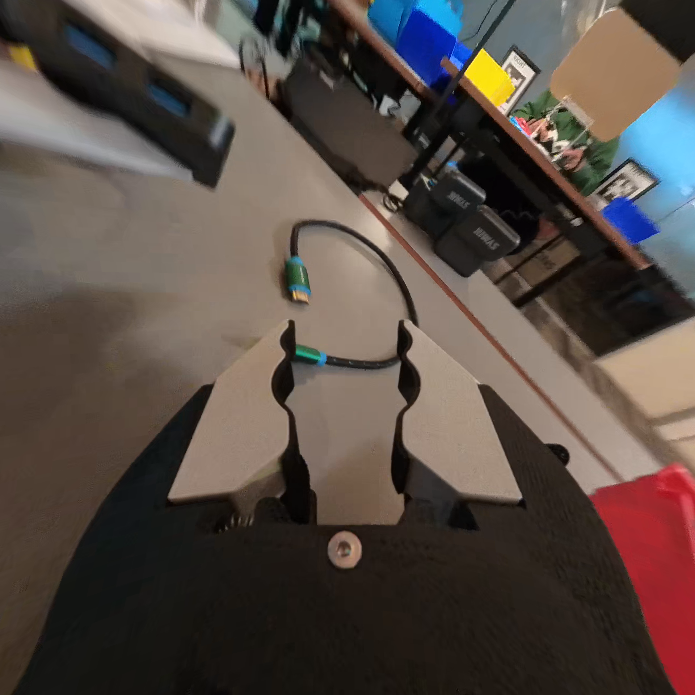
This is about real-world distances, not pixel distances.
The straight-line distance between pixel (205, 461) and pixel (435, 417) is 60 millimeters.
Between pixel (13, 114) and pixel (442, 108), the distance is 1653 millimeters.
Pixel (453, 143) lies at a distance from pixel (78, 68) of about 4036 millimeters.
